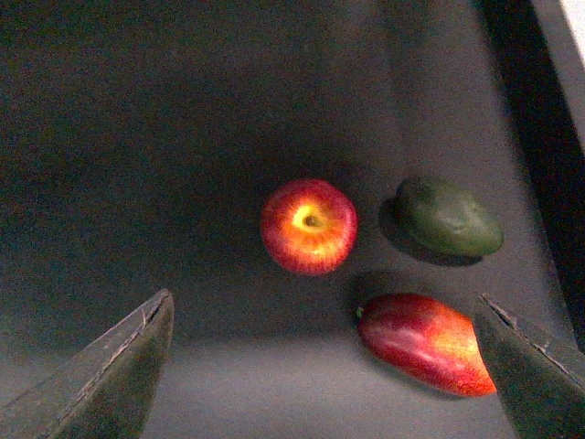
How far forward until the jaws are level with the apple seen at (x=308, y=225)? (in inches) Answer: 6.9 in.
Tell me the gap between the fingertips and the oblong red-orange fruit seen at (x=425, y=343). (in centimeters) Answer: 19.2 cm.
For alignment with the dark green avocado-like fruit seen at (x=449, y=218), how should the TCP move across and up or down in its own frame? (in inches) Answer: 4.8 in to the right; 3.0 in down.
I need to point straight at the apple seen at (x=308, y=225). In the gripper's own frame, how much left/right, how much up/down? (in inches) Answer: 0.2 in to the right; 3.0 in down.
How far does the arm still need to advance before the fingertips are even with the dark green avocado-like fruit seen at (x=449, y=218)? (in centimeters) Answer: 18.7 cm.
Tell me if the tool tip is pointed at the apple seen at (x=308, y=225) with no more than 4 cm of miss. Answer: No.
